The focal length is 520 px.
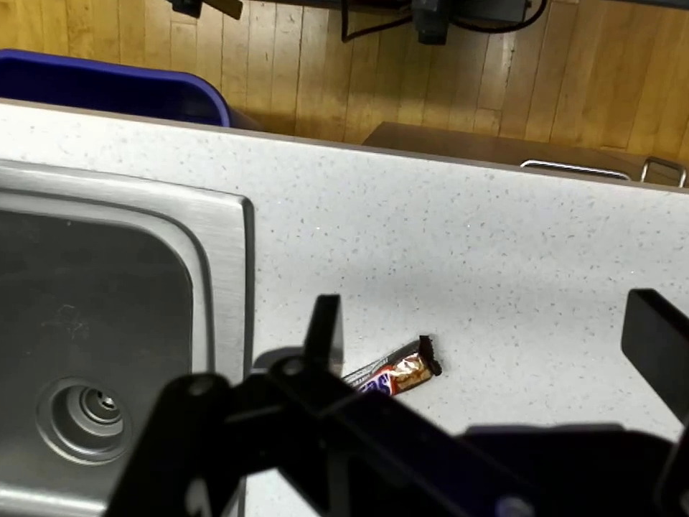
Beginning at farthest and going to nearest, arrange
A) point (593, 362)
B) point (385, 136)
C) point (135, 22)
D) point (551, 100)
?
point (135, 22), point (551, 100), point (385, 136), point (593, 362)

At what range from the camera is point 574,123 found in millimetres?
1152

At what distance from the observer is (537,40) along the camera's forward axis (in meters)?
1.110

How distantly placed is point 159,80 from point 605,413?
27.90 inches

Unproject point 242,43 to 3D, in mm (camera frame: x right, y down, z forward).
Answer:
(-229, -488, 1204)

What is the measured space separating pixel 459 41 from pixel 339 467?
1188mm

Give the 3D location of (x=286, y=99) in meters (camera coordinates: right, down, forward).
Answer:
(-0.133, -0.370, 1.229)

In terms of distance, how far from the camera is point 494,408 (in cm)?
41.4

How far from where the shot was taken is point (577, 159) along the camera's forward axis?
1.015m

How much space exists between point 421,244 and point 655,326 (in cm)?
25.1

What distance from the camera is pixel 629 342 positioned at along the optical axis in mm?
148

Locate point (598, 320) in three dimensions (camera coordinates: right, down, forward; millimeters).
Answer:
(191, 47, 381)

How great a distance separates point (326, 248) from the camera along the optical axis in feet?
1.284

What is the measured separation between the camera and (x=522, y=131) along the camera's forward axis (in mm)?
1174

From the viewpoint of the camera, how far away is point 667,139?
1.134 meters

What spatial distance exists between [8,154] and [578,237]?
1.375ft

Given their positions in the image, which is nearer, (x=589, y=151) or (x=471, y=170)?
(x=471, y=170)

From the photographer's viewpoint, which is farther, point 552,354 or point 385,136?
point 385,136

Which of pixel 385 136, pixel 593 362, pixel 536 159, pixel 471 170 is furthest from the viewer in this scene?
pixel 385 136

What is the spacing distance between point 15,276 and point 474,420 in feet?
1.615

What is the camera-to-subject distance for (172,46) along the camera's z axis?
1229 millimetres

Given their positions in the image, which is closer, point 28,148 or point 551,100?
point 28,148

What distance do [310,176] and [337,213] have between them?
1.30 inches
